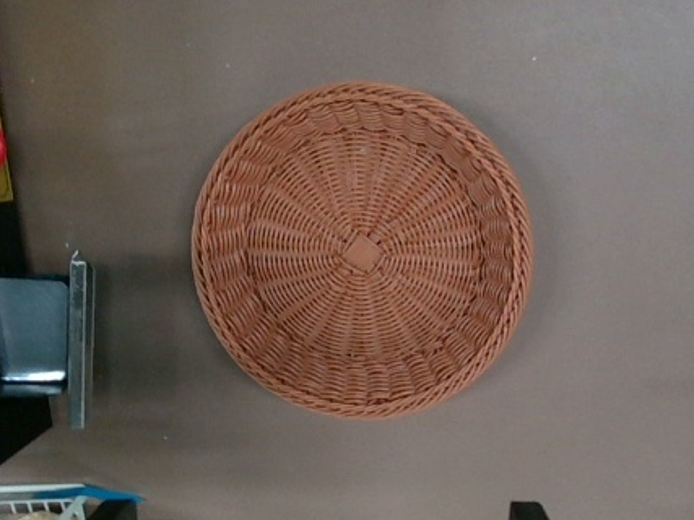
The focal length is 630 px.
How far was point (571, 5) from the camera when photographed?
533mm

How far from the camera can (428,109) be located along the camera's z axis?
20.15 inches

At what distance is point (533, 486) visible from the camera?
0.626 metres

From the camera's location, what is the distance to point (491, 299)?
55.6 cm

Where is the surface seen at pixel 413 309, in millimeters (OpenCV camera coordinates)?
(63, 47, 587)

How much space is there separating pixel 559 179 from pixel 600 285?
0.350ft

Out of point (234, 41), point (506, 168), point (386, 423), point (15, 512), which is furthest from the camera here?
point (15, 512)

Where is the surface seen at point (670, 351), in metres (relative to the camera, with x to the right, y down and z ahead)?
(0.309, 0.087, 0.581)

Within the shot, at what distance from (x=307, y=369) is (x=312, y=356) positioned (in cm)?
1.5

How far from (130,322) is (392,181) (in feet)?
0.980

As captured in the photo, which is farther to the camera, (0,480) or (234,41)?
(0,480)

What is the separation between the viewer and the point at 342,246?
1.909ft

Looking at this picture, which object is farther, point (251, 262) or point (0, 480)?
point (0, 480)

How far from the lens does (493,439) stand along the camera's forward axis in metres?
0.620

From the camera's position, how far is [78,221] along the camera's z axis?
622mm

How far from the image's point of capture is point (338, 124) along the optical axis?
0.551 metres

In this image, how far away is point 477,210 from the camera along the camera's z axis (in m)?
0.554

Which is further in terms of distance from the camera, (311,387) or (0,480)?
(0,480)

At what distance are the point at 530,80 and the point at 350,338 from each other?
28.2 centimetres

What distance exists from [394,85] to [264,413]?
345 millimetres

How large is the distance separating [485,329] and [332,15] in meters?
0.302

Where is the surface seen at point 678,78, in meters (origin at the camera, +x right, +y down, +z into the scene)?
(0.282, -0.153, 0.534)

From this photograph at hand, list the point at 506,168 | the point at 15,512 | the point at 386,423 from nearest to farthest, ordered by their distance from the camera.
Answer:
the point at 506,168 → the point at 386,423 → the point at 15,512
